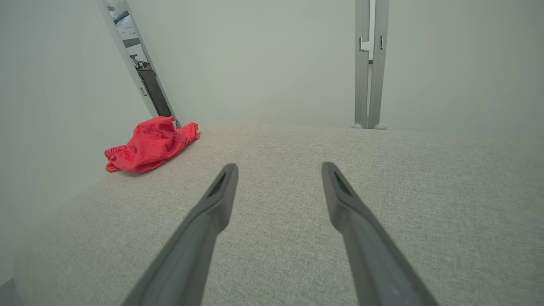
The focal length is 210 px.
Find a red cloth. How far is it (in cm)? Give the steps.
Location: (157, 143)
Edge pixels: (138, 125), (162, 164)
Apparent size = √((162 - 138)² + (164 - 125)²) = 46 px
True size ≈ 9.6 cm
Distance = focal length · true size / apparent size = 210 · 9.6 / 46 = 43.8 cm
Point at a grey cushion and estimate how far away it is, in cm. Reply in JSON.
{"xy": [448, 189], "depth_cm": 23.5}
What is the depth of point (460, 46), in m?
0.482
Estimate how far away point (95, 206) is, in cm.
36.2
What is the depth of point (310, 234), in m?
0.222
